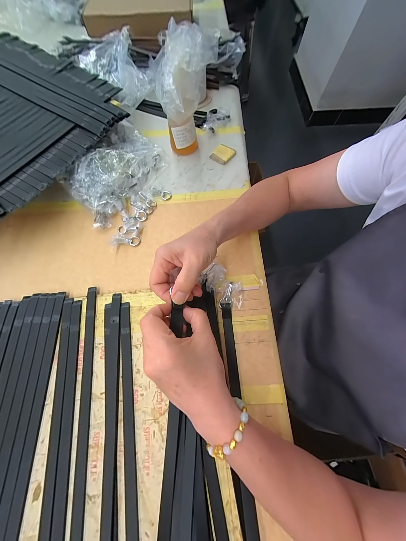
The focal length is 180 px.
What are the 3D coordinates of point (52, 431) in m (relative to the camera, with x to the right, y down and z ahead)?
(-0.218, 0.234, 0.266)

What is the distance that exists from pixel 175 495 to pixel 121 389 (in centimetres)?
14.7

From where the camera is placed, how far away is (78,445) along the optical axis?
261mm

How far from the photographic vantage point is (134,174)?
1.400ft

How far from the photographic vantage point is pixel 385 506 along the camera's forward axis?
17.9 centimetres

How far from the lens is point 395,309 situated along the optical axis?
0.644 feet

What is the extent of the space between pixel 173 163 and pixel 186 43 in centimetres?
19.2

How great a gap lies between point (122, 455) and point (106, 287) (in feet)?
0.833

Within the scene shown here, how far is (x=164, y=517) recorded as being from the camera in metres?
0.230

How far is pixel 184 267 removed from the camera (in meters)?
0.224

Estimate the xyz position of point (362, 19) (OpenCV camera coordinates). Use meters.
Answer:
(0.985, -1.555, 1.133)

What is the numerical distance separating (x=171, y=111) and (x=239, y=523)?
2.151ft

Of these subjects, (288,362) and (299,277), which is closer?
(288,362)

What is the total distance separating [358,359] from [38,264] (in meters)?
0.548

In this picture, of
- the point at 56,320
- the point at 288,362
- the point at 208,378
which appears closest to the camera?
the point at 208,378

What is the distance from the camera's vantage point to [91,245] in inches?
14.89

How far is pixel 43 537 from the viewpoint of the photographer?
0.757ft

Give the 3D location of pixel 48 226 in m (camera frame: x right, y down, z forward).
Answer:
(-0.335, -0.096, 0.396)

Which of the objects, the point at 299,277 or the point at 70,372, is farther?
the point at 299,277

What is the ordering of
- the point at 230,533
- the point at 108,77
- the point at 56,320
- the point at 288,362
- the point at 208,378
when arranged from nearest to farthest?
1. the point at 208,378
2. the point at 230,533
3. the point at 56,320
4. the point at 288,362
5. the point at 108,77

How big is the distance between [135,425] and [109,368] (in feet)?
0.295

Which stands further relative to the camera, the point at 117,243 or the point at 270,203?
the point at 117,243

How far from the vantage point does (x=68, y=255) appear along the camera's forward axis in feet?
1.217
